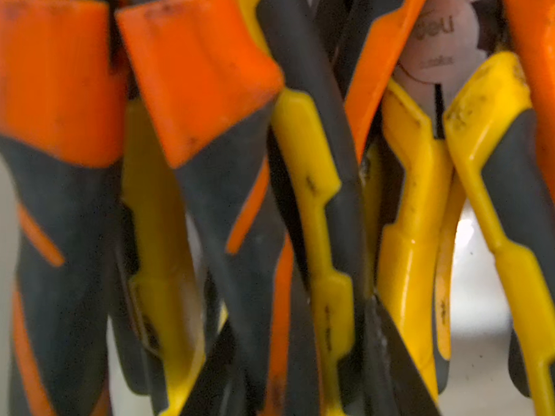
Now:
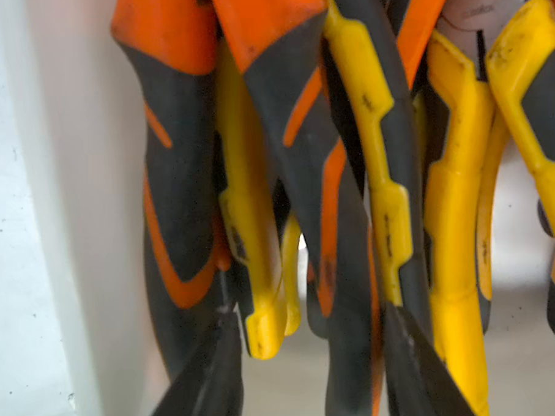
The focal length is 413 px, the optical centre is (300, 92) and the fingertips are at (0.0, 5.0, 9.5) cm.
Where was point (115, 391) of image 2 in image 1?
out of view
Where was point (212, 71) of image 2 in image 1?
[121, 149]
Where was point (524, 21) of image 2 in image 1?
[485, 80]
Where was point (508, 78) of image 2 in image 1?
[467, 144]
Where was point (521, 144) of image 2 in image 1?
[481, 218]
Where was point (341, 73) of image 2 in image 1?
[281, 149]
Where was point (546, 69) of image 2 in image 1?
[508, 136]
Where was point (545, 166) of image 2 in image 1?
[506, 246]
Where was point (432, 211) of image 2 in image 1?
[384, 280]
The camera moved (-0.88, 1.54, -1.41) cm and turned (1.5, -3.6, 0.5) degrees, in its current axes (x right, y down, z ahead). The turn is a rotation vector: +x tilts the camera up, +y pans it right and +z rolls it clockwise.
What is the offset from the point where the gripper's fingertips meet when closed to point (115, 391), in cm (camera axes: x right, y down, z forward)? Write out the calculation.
In image 1: out of view, so can't triangulate
Depth by eye ~ 8.5 cm
Right of the camera ~ -3.8 cm
Down from the camera ~ 5.8 cm
Offset = (right, down, depth) - fingertips = (-3.8, 5.8, 8.5) - (0.0, 5.0, 9.5) = (-3.8, 0.8, -1.0) cm
Between the fingers? maybe
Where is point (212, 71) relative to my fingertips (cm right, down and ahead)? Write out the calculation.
In image 1: (121, 149)
Lens distortion: small
With the camera's turn undone = (121, 149) rotated by (-1.5, 3.6, -0.5) degrees = (151, 160)
Disparity in y = 160 - 71 = 89 px
Pixels from centre = 160 - 92 = 68 px
Depth = (focal length * move down - pixels from centre * move ahead) / disparity = (413 * 1.54 - 68 * (-1.41)) / 89 = (636.02 - (-95.88)) / 89 = 731.9 / 89 = 8.2 cm
Right of the camera = (x - centre x) * depth / focal length = (212 - 300) * 8.2 / 413 = -1.7 cm
Down from the camera = (y - centre y) * depth / focal length = (71 - 92) * 8.2 / 413 = -0.4 cm
Offset = (right, down, depth) - fingertips = (-1.7, -0.4, 8.2) - (0.0, 5.0, 9.5) = (-1.7, -5.4, -1.3) cm
Between the fingers? no
